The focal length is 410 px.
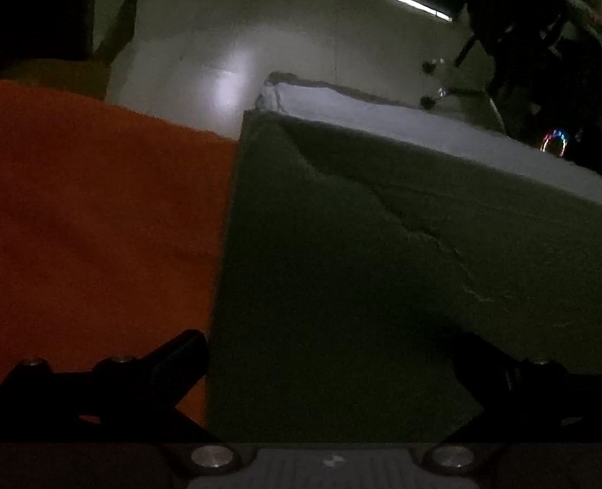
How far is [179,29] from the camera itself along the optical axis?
55.26 inches

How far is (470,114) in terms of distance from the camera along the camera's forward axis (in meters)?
1.63

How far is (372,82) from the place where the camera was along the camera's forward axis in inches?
60.86

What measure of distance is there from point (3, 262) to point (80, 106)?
230 millimetres

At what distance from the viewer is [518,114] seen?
158.7cm

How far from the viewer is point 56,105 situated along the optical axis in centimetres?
44.2

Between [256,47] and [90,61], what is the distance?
30.82 inches

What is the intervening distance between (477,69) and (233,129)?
4.749 feet

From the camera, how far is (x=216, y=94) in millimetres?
1240

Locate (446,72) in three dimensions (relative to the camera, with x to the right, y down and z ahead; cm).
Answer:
(69.2, -84.1, 177.4)

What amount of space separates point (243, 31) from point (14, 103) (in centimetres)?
129.0

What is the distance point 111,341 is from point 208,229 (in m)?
0.16

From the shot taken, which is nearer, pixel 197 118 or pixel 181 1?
pixel 197 118

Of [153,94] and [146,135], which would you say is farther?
[153,94]

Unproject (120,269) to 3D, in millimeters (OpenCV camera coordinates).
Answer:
(-177, 24, 374)

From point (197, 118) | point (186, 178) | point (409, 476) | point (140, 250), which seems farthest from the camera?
point (197, 118)

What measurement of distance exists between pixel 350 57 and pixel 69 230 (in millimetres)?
1534

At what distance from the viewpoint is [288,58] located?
1477 mm

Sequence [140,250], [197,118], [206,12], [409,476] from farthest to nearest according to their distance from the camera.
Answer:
1. [206,12]
2. [197,118]
3. [140,250]
4. [409,476]

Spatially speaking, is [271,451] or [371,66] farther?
[371,66]

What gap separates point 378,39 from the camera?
5.947 feet

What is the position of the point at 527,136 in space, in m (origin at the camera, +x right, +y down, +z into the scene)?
(0.760, -0.371, 1.205)

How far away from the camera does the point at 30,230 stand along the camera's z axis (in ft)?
1.17
